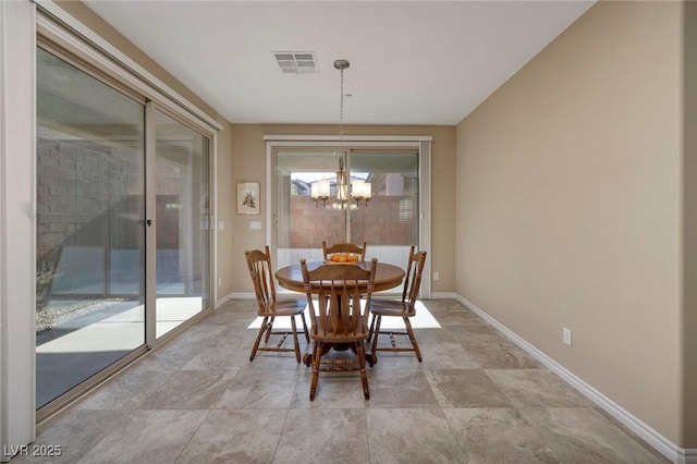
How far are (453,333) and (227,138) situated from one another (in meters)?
3.95

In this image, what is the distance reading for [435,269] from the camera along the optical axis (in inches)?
176

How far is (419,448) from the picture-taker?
1532 mm

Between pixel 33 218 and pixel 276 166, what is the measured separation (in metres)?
3.10

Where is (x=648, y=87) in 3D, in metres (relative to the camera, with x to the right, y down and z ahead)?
(1.62, -0.78, 1.56)

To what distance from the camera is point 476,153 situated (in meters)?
3.74

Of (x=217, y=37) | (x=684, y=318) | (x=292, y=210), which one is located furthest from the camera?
(x=292, y=210)

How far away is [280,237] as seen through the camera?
4578mm

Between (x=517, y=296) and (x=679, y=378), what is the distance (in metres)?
1.38

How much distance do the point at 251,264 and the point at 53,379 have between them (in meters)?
1.37

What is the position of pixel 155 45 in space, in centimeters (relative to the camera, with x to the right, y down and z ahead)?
(-160, -154, 240)

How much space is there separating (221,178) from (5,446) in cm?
317

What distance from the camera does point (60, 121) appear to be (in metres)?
1.87

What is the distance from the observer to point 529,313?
2.62 m

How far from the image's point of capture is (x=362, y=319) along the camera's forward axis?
221cm

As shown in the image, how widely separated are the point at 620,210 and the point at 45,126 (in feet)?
11.5

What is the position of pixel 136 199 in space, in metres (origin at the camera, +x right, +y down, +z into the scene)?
(-1.84, -0.28, 2.52)

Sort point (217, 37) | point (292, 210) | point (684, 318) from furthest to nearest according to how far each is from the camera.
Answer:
point (292, 210) > point (217, 37) > point (684, 318)

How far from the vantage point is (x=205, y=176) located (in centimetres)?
375

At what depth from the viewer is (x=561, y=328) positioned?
2232mm

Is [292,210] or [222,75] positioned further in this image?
[292,210]

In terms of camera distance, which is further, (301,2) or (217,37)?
(217,37)

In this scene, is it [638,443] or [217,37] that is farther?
[217,37]
